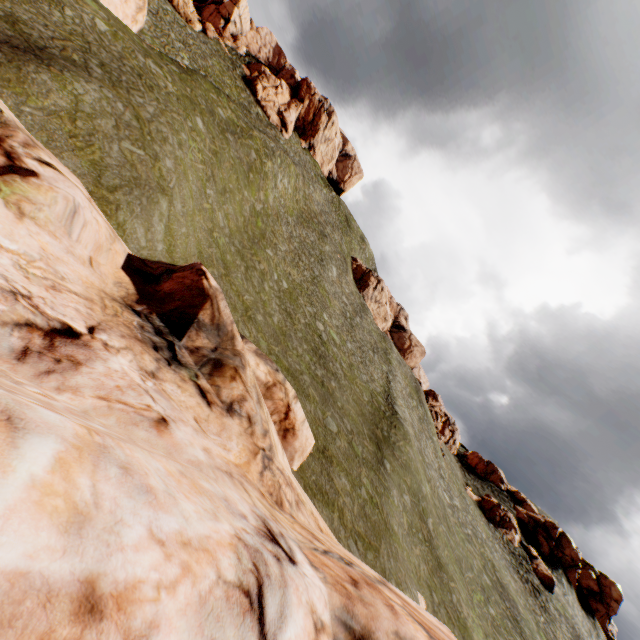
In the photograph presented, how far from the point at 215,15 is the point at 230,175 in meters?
57.0

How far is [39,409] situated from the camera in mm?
2678

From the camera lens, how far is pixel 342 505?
654 inches

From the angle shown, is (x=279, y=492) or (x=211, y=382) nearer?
(x=279, y=492)

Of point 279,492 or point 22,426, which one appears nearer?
point 22,426

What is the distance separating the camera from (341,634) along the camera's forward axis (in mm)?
4309

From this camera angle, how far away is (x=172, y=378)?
8.81 metres

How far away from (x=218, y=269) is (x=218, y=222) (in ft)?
15.1

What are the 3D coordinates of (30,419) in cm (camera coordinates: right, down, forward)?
(-218, 75, 241)

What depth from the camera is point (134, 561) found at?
2123mm

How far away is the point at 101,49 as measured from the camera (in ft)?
56.1

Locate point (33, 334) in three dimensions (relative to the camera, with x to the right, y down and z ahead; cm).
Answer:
(-532, 27, 594)

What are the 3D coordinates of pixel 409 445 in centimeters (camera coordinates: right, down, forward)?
(844, 1184, 3019)

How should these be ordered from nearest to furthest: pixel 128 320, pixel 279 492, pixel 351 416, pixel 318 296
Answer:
pixel 279 492
pixel 128 320
pixel 351 416
pixel 318 296

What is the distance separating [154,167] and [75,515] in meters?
17.6

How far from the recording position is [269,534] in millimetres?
5000

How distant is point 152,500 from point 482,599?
34273 millimetres

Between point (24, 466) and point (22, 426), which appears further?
point (22, 426)

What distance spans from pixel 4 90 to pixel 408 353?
59.8 m

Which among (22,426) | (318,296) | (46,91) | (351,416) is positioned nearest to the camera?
(22,426)

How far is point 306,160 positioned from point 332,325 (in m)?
46.7

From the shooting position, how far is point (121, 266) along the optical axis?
1176 centimetres

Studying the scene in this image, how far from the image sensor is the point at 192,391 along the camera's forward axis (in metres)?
9.09
